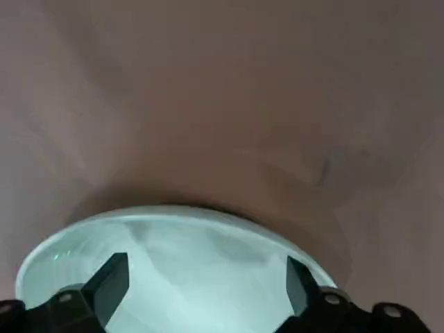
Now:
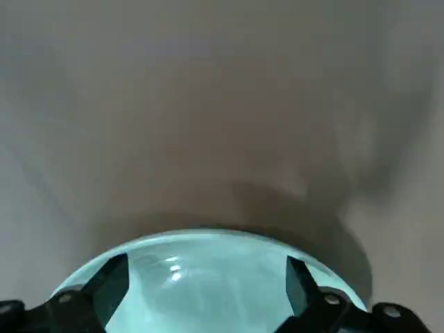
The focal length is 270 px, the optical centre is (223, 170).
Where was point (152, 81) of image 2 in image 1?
out of view
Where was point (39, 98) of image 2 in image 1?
out of view
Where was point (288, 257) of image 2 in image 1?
on the gripper
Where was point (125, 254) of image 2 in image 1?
on the gripper
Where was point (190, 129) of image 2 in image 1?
out of view
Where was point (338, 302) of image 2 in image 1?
on the gripper
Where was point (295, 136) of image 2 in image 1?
out of view
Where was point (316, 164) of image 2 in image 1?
out of view
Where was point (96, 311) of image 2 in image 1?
on the gripper
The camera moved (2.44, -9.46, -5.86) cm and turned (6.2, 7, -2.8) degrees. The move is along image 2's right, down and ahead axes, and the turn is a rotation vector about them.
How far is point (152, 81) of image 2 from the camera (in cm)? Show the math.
In image 1: out of view, so can't triangulate
Depth: about 11.7 cm
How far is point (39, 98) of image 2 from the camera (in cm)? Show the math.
In image 1: out of view, so can't triangulate
Depth: about 11.9 cm
